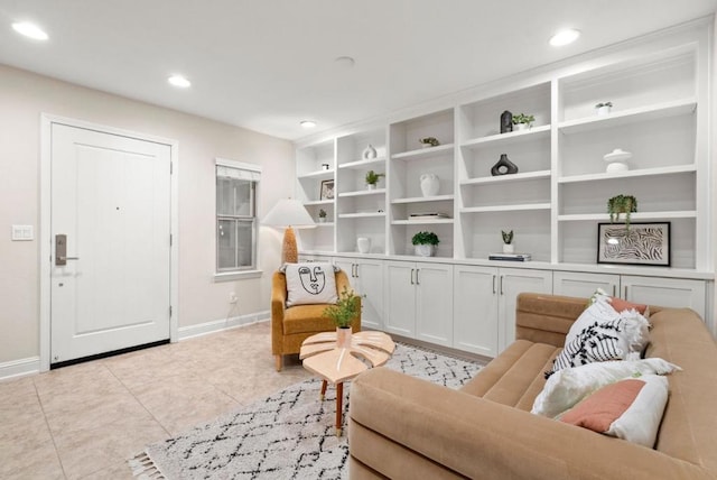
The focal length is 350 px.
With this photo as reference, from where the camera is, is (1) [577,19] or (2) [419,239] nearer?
(1) [577,19]

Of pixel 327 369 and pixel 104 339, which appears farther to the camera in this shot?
pixel 104 339

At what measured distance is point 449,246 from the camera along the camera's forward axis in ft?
12.6

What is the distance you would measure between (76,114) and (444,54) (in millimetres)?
3300

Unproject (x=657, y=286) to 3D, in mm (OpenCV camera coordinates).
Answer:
(2030, 316, 2391)

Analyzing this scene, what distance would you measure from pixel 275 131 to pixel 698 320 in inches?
177

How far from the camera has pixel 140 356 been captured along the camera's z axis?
3441mm

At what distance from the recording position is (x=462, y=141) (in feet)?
11.2

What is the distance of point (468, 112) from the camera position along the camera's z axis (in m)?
3.52

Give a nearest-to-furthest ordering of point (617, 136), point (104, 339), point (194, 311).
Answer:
point (617, 136) < point (104, 339) < point (194, 311)

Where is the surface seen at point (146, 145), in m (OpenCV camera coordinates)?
(-2.22, -0.99, 3.67)

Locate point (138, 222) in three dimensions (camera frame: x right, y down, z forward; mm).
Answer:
(-2262, -178, 3613)

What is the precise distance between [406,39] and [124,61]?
222 cm

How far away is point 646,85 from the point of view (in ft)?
8.84

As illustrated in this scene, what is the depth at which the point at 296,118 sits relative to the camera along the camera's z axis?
4.18m

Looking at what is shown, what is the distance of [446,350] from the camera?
3527mm

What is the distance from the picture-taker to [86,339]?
10.8 ft

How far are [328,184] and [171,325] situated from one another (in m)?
2.63

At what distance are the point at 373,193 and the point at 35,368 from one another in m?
3.59

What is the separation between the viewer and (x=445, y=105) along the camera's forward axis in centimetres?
352

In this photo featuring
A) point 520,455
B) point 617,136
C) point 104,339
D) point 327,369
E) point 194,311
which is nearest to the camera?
point 520,455

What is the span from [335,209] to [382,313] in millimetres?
1506

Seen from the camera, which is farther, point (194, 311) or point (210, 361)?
point (194, 311)
